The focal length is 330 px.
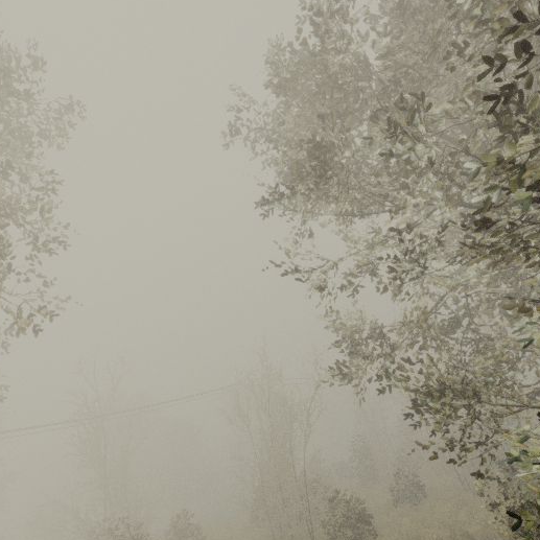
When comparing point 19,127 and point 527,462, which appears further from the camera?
point 19,127

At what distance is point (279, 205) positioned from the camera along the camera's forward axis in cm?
727

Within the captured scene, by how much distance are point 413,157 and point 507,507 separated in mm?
9890

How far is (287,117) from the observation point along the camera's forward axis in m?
7.90

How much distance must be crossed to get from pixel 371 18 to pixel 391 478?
112ft

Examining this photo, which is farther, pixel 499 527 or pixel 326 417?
pixel 326 417

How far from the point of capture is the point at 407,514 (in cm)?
1821

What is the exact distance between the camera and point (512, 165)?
3.50 metres

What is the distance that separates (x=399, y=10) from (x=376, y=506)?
87.3 feet

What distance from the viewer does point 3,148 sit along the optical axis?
29.6ft

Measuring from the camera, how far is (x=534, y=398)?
10.0 metres

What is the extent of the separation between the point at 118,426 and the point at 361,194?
28.3m

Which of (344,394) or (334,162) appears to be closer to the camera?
(334,162)

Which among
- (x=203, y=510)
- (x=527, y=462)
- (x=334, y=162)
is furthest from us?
(x=203, y=510)

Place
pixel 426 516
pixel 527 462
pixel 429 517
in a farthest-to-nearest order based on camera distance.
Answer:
pixel 426 516 > pixel 429 517 > pixel 527 462

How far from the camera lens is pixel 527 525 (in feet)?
12.8

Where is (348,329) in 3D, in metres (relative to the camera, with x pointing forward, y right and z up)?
(8.81, 2.03, -1.60)

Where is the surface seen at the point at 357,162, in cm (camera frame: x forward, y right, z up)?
(852, 211, 259)
